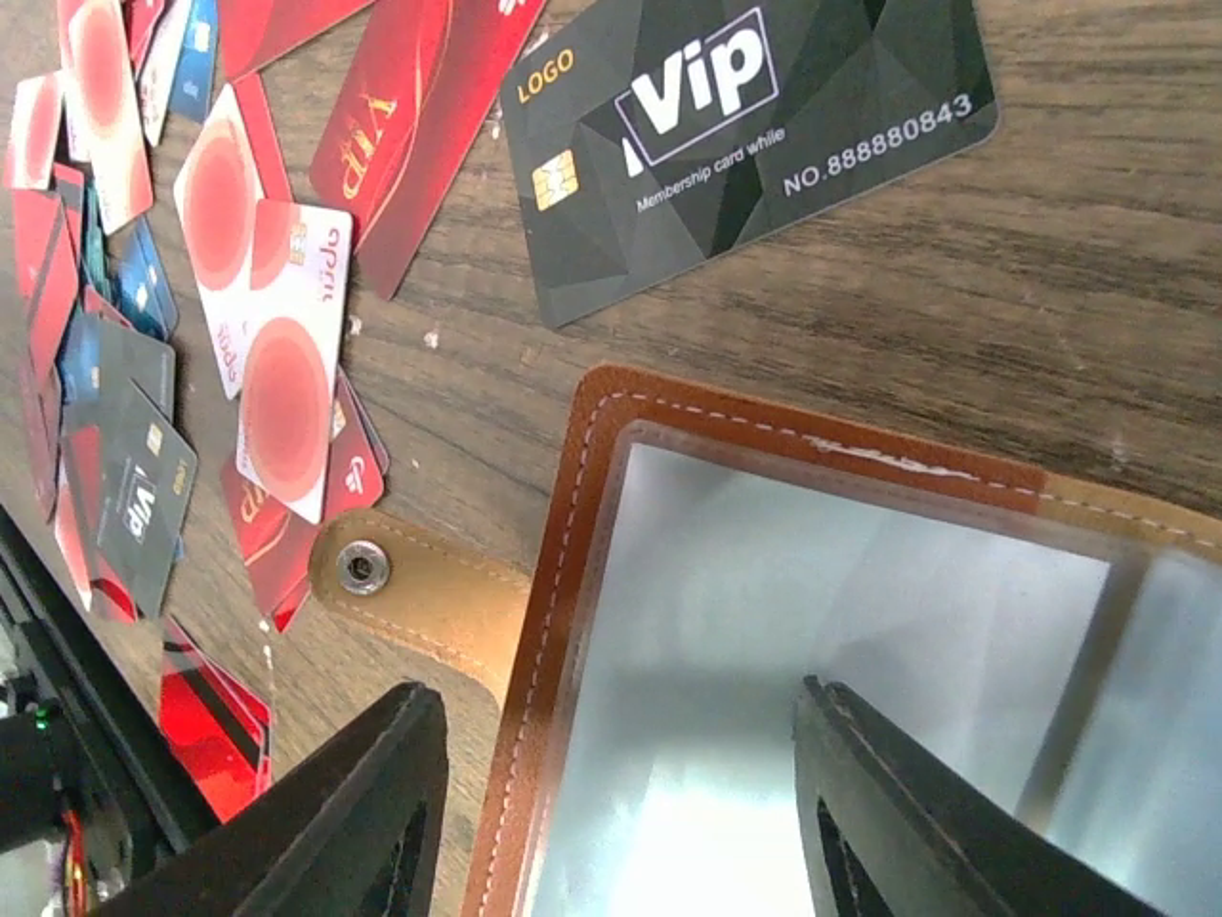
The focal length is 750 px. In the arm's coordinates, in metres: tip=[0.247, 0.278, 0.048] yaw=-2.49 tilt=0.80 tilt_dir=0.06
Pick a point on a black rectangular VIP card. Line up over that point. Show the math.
Black rectangular VIP card: pixel (680, 128)
Going straight down, the gripper lands at: (649, 713)
Gap right in the image ~ -0.013 m, after correcting for the viewing angle (in raw pixels, the point is right of the landing spot)
Gap up in the image ~ 0.090 m
Image right, in the arm's axes = (cos(yaw), sin(yaw)) = (cos(-2.49), sin(-2.49)) = (-0.795, -0.606)
Image up, in the arm's axes = (-sin(yaw), cos(yaw)) = (0.606, -0.795)
Move = gap right * image right + gap up * image up = -0.013 * (-0.795, -0.606) + 0.090 * (0.606, -0.795) = (0.065, -0.064) m
Target = tip + move = (0.247, 0.278) + (0.065, -0.064) = (0.312, 0.214) m
Length of the move = sqrt(0.065**2 + (-0.064)**2) = 0.091 m
Lined up before moving (within 0.02 m)? 0.091 >= 0.02, so no
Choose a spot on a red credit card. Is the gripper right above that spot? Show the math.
Red credit card: pixel (434, 58)
Going straight down, the gripper lands at: (649, 713)
Gap right in the image ~ -0.080 m
Gap up in the image ~ 0.123 m
Image right, in the arm's axes = (cos(yaw), sin(yaw)) = (cos(-2.49), sin(-2.49)) = (-0.795, -0.606)
Image up, in the arm's axes = (-sin(yaw), cos(yaw)) = (0.606, -0.795)
Move = gap right * image right + gap up * image up = -0.080 * (-0.795, -0.606) + 0.123 * (0.606, -0.795) = (0.138, -0.049) m
Target = tip + move = (0.247, 0.278) + (0.138, -0.049) = (0.385, 0.229) m
Length of the move = sqrt(0.138**2 + (-0.049)**2) = 0.146 m
Lined up (within 0.02 m)? 0.146 >= 0.02, so no
